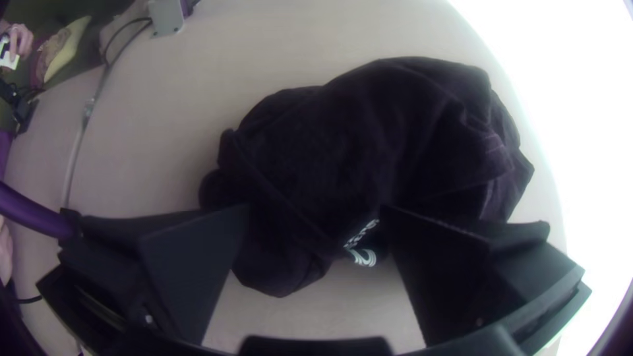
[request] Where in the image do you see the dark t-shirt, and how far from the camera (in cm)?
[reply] (357, 138), 11.4 cm
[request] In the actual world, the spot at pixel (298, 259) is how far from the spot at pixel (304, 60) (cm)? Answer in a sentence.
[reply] The straight-line distance between the spot at pixel (298, 259) and the spot at pixel (304, 60) is 22.2 cm.
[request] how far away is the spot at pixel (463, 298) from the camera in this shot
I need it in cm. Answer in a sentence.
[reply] As far as I can tell, the spot at pixel (463, 298) is 4.7 cm from the camera.
